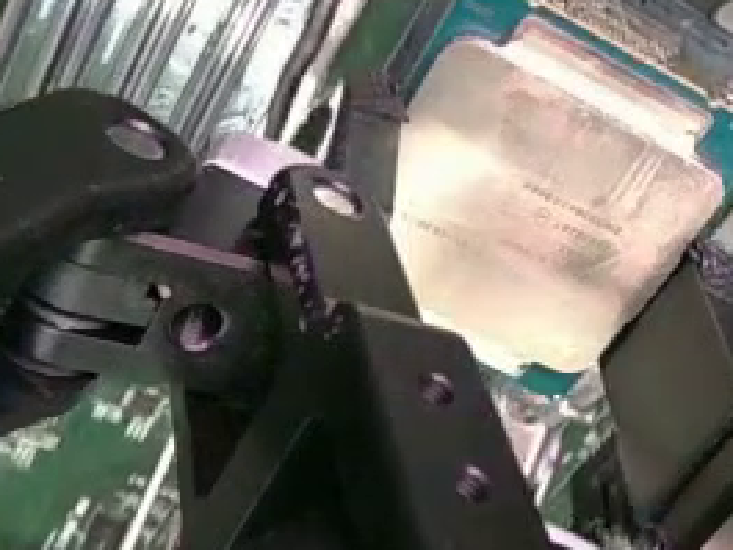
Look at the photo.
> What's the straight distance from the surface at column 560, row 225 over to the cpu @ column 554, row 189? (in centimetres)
I get 0.5 cm.
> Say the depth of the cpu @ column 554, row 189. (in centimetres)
I'd estimate 14.0 cm.
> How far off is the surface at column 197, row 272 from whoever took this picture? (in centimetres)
The camera is 10.3 cm from the surface at column 197, row 272.
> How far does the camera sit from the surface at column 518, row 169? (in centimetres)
Roughly 13.9 cm from the viewpoint.
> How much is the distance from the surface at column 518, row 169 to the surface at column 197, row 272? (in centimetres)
Straight line: 5.2 cm.
